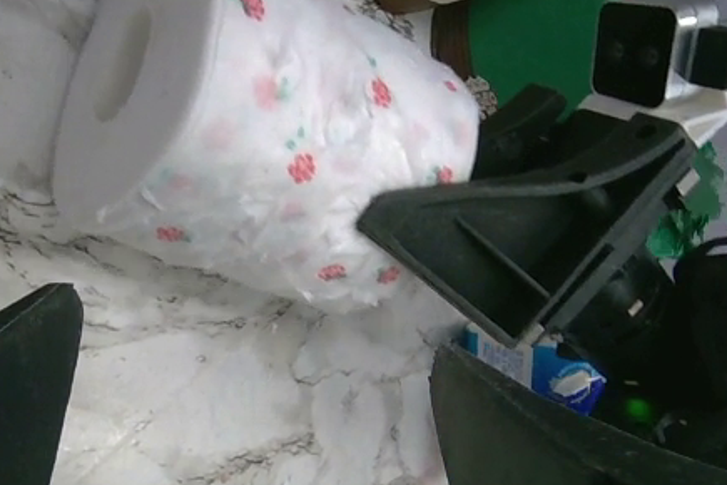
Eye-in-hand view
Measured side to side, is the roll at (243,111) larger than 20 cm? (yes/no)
no
